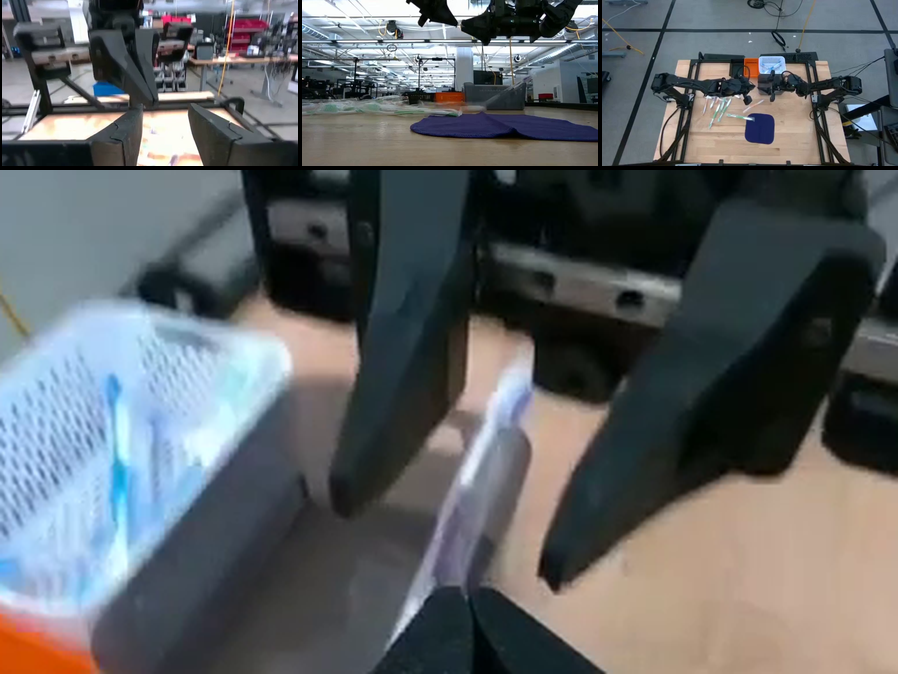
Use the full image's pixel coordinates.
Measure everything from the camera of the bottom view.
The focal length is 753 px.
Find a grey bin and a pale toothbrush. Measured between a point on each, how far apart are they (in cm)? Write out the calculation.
Grey bin: at (248, 592), depth ≈ 40.4 cm
Pale toothbrush: at (465, 501), depth ≈ 35.4 cm
Offset across the image ≈ 12.3 cm
Depth offset = 40.4 − 35.4 = 5.0 cm
Straight-line distance = √(offset across the image² + depth offset²) = √(12.3² + 5.0²) = 13.3 cm
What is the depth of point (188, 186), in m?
2.49
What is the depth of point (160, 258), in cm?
218.3
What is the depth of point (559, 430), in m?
0.48
